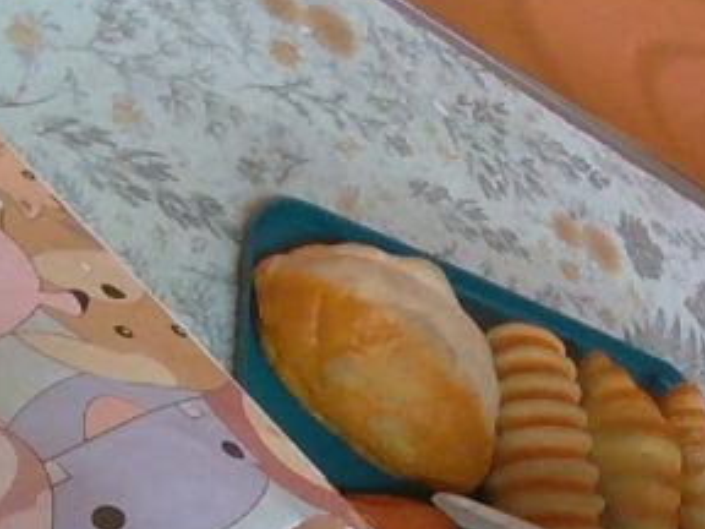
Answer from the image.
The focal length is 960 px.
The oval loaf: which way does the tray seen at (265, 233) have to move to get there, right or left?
right
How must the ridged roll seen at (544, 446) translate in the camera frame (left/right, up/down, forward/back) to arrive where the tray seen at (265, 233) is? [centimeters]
14.5 to the left, then 11.1 up, then 1.4 back
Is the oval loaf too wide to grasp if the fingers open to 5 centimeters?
yes
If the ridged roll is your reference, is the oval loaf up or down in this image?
up
